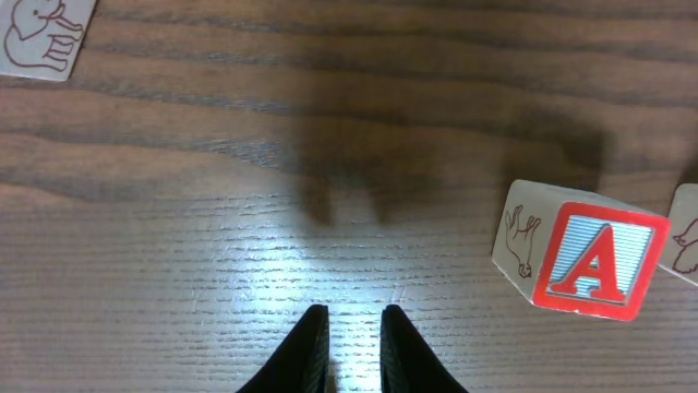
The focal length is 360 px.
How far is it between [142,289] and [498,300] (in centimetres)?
12.9

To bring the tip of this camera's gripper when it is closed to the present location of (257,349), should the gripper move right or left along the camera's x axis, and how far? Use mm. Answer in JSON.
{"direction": "left", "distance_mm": 34}

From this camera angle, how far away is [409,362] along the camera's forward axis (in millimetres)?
63

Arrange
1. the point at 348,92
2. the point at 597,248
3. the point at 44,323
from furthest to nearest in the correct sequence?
1. the point at 44,323
2. the point at 348,92
3. the point at 597,248

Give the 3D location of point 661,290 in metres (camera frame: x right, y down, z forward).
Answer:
(0.111, 0.034, 0.125)

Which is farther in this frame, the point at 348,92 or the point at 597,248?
the point at 348,92

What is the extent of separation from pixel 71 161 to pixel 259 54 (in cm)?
7.3

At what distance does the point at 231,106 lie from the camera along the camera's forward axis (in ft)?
0.371

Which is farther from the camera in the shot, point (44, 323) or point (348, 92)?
point (44, 323)

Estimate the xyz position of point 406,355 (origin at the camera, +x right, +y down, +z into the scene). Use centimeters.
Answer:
(1.0, 2.9, 6.6)

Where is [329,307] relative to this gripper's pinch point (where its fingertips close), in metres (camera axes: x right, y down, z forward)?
(-0.007, 0.006, 0.033)

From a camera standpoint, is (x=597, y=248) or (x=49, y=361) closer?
(x=597, y=248)

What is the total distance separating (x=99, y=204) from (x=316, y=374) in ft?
0.318

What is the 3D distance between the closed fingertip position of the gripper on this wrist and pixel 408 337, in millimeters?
26

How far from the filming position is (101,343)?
13.4 centimetres

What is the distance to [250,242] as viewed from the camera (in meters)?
0.123

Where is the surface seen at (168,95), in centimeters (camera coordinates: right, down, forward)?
(-5.9, -3.2, 11.2)

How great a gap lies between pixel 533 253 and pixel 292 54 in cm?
9.1

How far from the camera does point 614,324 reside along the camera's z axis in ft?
0.422

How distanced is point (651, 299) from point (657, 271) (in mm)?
11

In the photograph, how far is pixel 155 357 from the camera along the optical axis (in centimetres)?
13.4

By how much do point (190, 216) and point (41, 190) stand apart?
0.052m

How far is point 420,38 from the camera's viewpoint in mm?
108

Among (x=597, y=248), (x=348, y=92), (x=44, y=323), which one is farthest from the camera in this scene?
(x=44, y=323)

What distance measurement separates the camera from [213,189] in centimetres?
11.9

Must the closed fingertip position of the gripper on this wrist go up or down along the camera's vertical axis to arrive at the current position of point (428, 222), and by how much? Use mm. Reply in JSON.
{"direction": "up", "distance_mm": 25}

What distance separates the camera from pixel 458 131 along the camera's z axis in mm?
114
